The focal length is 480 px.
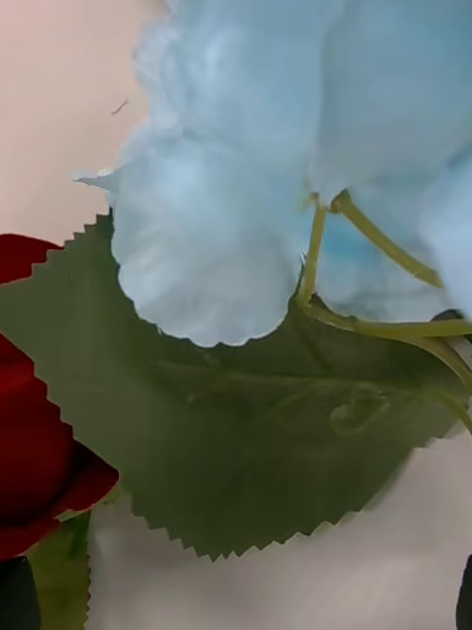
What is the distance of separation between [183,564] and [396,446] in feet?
0.222

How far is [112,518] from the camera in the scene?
138 millimetres

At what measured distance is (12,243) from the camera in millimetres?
88

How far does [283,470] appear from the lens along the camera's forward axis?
0.388 feet

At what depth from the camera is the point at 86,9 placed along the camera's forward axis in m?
0.148

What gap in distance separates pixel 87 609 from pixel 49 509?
0.063 meters

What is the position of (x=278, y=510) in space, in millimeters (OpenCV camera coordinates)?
(11, 49, 119)

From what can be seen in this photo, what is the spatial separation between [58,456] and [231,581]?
2.65 inches

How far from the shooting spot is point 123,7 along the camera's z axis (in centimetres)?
14.5

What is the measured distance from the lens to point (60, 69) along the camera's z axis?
14.9cm

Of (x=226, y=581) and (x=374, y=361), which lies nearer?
(x=374, y=361)

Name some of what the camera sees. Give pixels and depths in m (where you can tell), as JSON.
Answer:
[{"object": "red flower", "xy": [4, 429], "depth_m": 0.082}, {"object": "blue flower", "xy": [318, 123]}]

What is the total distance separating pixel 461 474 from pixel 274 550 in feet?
0.171

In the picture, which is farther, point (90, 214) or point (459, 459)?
point (90, 214)

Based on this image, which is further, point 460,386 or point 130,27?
point 130,27

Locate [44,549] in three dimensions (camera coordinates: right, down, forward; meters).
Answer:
(-0.052, 0.064, 0.128)

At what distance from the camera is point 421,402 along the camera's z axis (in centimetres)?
11.0

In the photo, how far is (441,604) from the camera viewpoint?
116 mm
